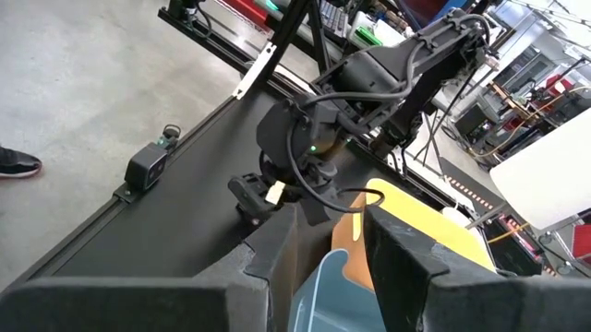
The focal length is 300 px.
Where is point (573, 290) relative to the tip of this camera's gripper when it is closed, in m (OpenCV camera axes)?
(0.022, -0.004, -0.074)

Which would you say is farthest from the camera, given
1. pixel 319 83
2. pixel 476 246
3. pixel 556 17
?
pixel 556 17

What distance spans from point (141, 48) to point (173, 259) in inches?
85.43

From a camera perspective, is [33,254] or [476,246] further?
[33,254]

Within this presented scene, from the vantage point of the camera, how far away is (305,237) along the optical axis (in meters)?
0.50

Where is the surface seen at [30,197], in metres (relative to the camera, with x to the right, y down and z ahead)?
(-1.000, 0.107, 1.103)

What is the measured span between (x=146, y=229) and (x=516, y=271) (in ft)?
9.34

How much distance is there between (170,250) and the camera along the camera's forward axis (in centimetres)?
36.8

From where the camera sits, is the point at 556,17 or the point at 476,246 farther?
the point at 556,17

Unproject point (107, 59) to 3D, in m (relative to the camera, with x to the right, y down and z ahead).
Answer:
(-1.169, -0.669, 1.811)

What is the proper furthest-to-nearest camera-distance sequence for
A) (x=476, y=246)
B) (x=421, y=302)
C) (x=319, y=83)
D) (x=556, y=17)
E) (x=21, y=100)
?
1. (x=556, y=17)
2. (x=21, y=100)
3. (x=476, y=246)
4. (x=319, y=83)
5. (x=421, y=302)

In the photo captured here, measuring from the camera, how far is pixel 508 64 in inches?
180.95

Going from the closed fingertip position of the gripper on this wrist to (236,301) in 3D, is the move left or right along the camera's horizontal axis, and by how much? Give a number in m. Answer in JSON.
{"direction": "left", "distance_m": 0.019}

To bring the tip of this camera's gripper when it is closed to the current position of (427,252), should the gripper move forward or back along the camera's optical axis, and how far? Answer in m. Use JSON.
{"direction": "back", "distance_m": 0.039}

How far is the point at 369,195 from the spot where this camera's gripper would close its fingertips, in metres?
0.39

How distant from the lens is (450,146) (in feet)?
14.55

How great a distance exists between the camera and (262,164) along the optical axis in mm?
363

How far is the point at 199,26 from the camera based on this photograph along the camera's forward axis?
753mm

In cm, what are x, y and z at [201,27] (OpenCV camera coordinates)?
(-24.7, -36.0, 75.5)

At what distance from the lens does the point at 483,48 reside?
0.42 metres

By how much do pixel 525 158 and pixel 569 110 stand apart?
4722 mm

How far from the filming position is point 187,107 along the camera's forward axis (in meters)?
1.90

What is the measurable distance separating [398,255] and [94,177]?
4.947 ft

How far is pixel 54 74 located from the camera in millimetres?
1532

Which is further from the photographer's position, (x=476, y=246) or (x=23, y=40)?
(x=23, y=40)

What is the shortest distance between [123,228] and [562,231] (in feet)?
15.41

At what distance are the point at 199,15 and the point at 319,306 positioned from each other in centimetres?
73.5
